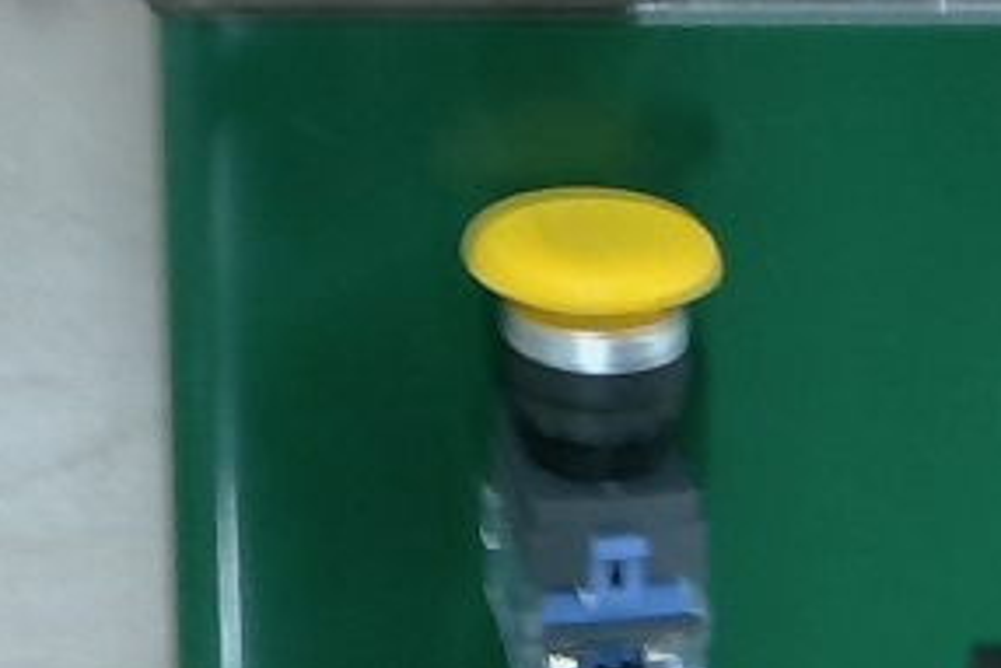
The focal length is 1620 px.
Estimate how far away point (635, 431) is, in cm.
26.0
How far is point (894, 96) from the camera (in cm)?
27.5
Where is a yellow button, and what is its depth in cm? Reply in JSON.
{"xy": [579, 257], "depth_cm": 26.0}
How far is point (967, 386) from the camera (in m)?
0.289
